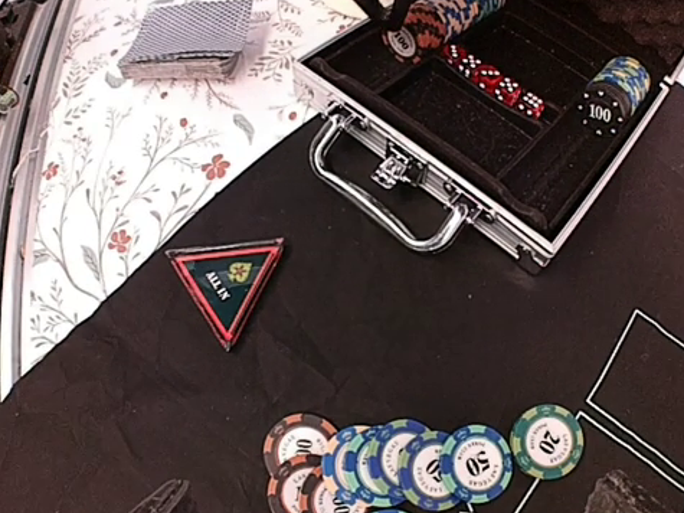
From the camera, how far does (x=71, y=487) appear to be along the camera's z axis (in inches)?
8.53

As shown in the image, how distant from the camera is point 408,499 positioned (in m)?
0.21

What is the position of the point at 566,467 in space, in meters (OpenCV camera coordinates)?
(0.115, 0.110, 0.220)

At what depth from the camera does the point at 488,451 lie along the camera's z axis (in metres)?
0.23

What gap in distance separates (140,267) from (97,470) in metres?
0.12

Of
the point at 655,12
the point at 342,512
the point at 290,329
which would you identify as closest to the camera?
the point at 342,512

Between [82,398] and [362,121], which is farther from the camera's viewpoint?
[362,121]

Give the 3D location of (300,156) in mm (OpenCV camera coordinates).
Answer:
(-27, -64, 310)

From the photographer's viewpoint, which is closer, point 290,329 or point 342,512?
point 342,512

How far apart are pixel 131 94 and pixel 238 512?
0.34m

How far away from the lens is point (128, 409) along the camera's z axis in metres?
0.24

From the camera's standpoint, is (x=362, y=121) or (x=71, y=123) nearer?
(x=362, y=121)

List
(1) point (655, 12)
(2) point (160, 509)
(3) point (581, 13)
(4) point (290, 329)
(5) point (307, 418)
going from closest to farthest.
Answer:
(2) point (160, 509), (5) point (307, 418), (4) point (290, 329), (1) point (655, 12), (3) point (581, 13)

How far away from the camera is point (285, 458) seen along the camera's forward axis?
0.23 meters

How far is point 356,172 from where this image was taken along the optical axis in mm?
303

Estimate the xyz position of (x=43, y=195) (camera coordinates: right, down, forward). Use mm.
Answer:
(-212, -43, 303)

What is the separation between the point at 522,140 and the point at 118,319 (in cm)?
28.0

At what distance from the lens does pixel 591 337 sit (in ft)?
0.83

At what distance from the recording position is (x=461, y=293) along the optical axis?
26.7 centimetres

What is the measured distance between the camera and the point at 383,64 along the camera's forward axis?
0.33 m

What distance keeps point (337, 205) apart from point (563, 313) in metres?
0.15

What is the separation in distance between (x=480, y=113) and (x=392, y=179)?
0.315 feet

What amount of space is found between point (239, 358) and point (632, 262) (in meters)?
0.24
